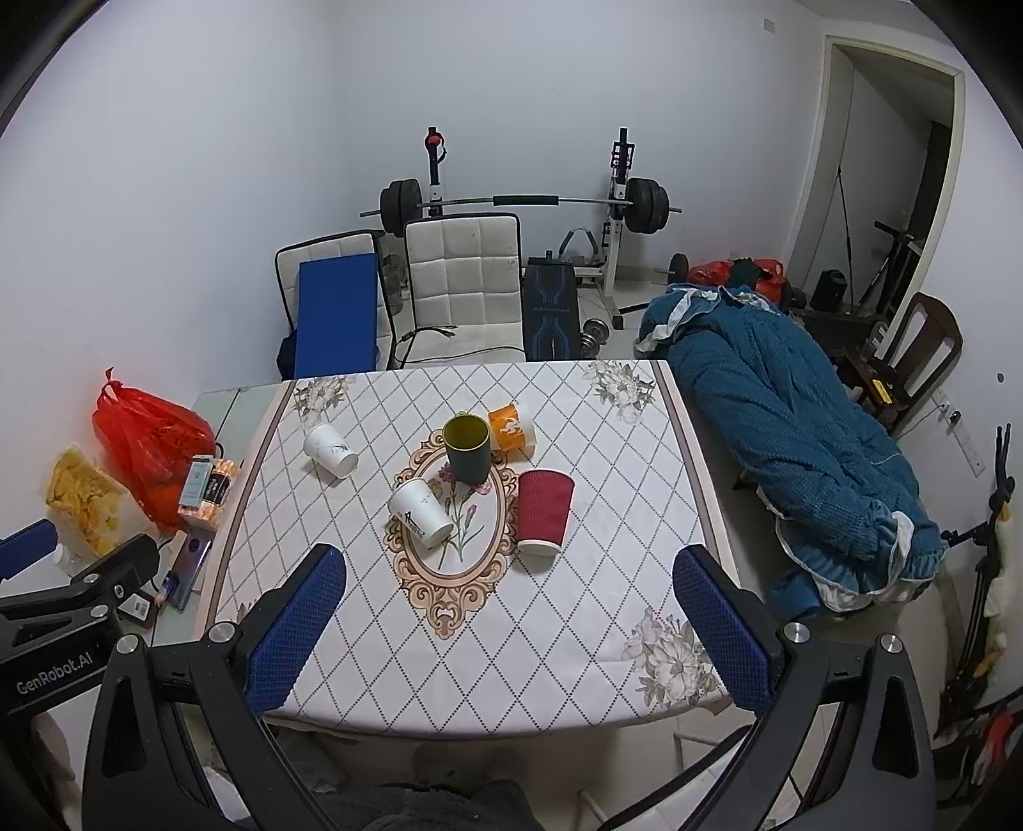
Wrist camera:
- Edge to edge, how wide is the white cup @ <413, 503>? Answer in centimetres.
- Looks like 6.1 cm.
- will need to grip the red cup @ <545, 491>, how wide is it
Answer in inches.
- Around 2.8 in, I'd say.
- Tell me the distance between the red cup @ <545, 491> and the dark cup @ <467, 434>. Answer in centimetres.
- Somewhere around 15.3 cm.
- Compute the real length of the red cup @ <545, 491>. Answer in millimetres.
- It's about 121 mm long.
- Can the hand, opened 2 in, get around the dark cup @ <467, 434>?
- no
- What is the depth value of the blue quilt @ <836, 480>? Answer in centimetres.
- About 91.2 cm.
